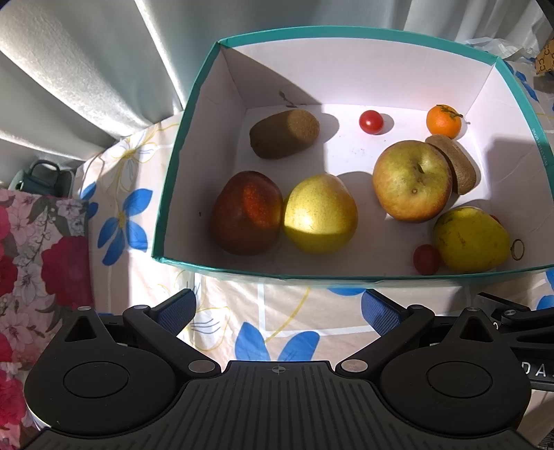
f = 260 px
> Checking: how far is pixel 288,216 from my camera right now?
0.198 m.
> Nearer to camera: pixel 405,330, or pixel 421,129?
Pixel 405,330.
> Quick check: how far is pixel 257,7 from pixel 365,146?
0.202 m.
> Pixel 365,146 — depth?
0.251 m.
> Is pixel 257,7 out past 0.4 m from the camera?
No.
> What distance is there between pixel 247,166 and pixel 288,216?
0.097 m.
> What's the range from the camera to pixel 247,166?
0.268 m.
